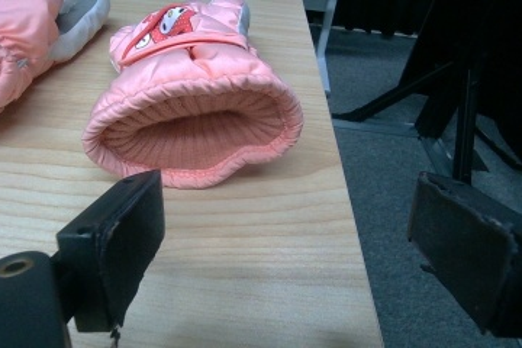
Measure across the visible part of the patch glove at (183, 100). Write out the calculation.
Real size ≈ 8.5 cm
Edge pixels: (84, 150), (262, 61)
Size in pixels = √((262 − 84)² + (150 − 61)²) = 199 px
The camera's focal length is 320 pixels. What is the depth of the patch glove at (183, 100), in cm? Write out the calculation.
Distance = focal length × real size ÷ size in pixels = 320 × 8.5 ÷ 199 = 13.7 cm
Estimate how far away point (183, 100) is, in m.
0.127
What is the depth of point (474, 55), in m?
0.948
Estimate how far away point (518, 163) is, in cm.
115.1
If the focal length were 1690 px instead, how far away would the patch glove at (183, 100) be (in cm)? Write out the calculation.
Distance = focal length × real size ÷ size in pixels = 1690 × 8.5 ÷ 199 = 72.2 cm
